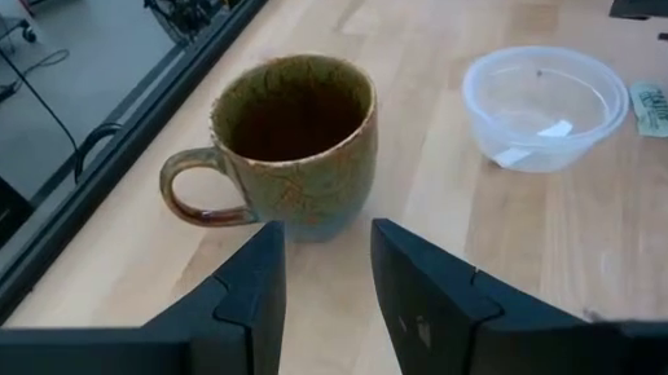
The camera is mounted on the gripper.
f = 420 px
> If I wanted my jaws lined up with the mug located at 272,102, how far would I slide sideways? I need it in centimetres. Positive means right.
-2.0
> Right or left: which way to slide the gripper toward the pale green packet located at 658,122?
right
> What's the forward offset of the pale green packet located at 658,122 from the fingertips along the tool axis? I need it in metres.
0.225
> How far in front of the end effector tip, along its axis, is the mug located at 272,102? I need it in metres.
0.193
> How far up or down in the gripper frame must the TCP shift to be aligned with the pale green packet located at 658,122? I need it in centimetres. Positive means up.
-2.9
